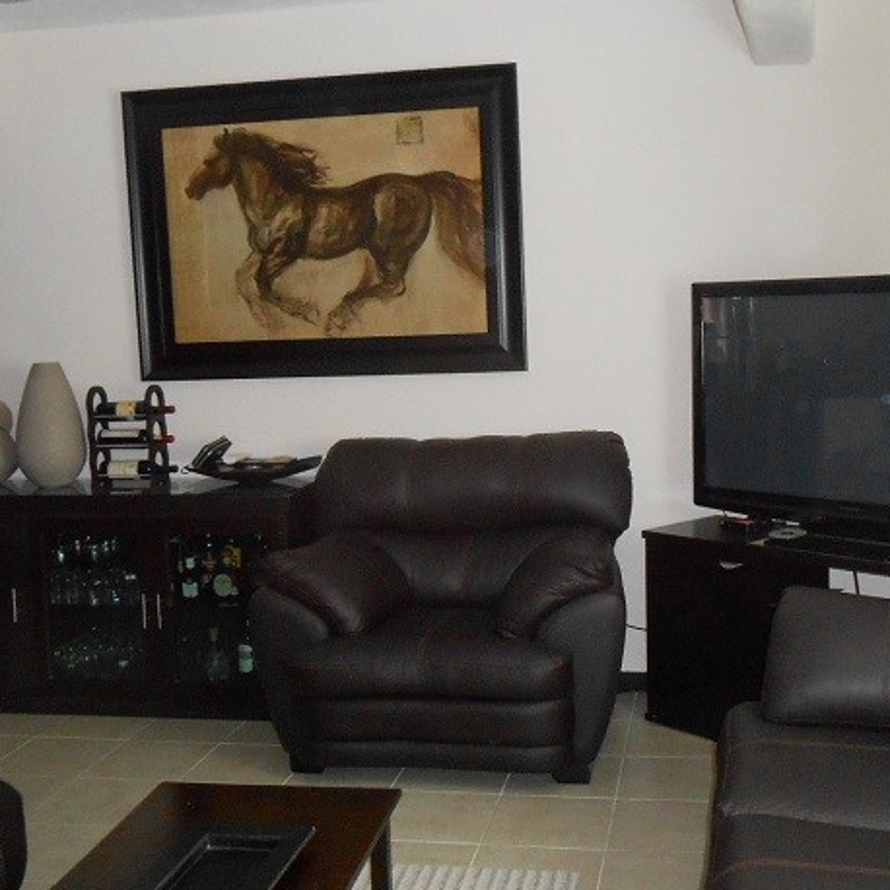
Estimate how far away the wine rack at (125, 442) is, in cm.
425.4
